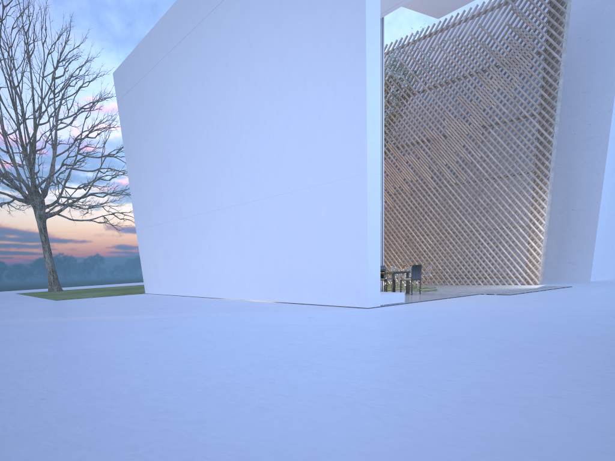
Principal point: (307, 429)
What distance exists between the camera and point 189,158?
326 inches

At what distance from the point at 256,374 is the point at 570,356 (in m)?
1.68

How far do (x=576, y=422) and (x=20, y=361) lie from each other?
3.32 metres

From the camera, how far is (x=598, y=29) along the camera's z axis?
24.2 ft

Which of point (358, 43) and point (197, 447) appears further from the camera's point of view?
point (358, 43)

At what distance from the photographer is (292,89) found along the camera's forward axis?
19.1ft

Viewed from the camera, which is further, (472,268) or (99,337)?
(472,268)

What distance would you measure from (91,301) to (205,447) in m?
9.45

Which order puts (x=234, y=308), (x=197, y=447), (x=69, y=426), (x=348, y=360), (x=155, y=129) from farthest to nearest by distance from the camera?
(x=155, y=129) > (x=234, y=308) > (x=348, y=360) > (x=69, y=426) > (x=197, y=447)

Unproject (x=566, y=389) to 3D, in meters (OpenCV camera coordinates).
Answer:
(1.06, -0.16, 2.03)

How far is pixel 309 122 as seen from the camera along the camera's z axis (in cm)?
573

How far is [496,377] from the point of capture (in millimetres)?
2289

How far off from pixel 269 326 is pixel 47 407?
8.53 ft

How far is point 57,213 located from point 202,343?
14466 mm

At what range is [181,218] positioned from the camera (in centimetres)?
904

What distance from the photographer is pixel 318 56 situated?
537 cm

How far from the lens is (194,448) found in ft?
5.19

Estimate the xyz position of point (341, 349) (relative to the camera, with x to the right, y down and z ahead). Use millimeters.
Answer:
(218, -512, 3182)

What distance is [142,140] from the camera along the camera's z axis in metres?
9.67

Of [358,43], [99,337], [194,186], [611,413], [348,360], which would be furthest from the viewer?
[194,186]

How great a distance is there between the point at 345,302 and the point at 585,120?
5.47 metres

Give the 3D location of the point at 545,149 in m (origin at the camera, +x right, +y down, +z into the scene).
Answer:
(3.58, -4.21, 7.44)

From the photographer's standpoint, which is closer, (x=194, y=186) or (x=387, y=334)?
(x=387, y=334)
